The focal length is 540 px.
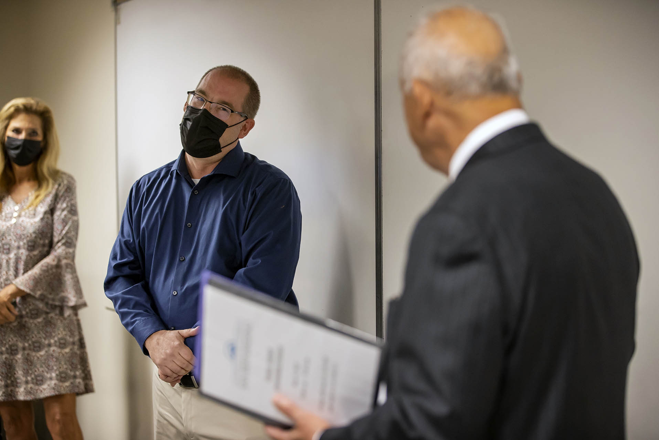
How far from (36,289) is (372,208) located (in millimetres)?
1737

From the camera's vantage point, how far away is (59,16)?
3.27 m

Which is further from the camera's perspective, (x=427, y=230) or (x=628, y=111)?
(x=628, y=111)

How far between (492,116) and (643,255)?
854mm

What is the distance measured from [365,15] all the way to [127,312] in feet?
4.15

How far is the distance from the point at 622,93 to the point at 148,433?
273 centimetres

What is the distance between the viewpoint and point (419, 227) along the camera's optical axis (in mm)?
710

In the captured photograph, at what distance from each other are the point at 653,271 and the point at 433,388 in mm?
970

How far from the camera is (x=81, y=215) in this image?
328 cm

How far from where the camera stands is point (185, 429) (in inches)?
74.4

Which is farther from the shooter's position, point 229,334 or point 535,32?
point 535,32

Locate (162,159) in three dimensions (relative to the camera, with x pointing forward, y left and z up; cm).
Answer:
(262, 80, 29)

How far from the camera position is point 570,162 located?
0.77 meters

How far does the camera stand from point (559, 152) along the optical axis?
0.79m

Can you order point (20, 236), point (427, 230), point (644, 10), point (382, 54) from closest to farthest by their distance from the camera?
point (427, 230), point (644, 10), point (382, 54), point (20, 236)

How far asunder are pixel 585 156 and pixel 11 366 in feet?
8.73

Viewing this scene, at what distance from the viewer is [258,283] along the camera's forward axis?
1.67 m

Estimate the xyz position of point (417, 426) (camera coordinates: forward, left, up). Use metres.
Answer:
(0.67, -0.11, -0.25)

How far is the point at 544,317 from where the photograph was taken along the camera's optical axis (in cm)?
67

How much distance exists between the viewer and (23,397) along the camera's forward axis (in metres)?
2.60

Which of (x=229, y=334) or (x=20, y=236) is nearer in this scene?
(x=229, y=334)

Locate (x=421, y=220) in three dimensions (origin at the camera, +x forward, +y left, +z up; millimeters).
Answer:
(715, -121, 0)

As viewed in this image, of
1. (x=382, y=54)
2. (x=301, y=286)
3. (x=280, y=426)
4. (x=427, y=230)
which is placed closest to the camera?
(x=427, y=230)
